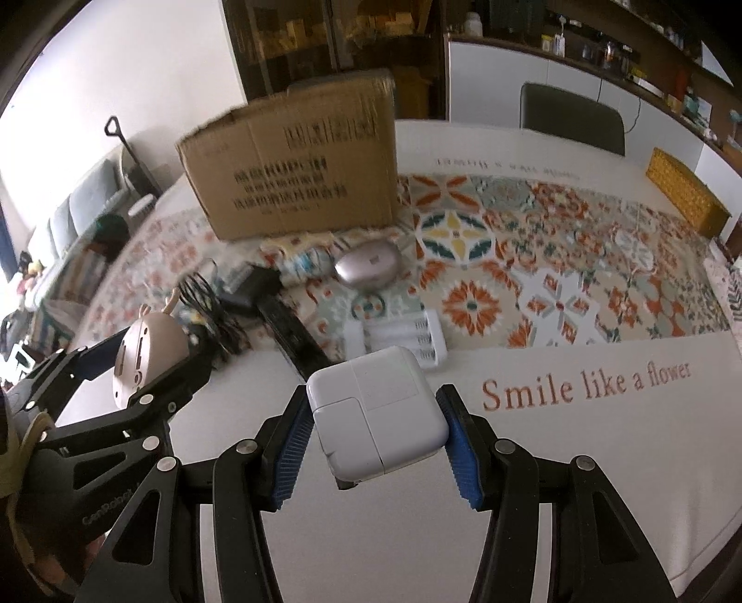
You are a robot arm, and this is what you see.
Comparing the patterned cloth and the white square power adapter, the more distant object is the patterned cloth.
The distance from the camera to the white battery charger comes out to 22.2 cm.
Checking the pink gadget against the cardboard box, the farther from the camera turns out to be the cardboard box.
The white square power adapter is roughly 4.4 cm across.
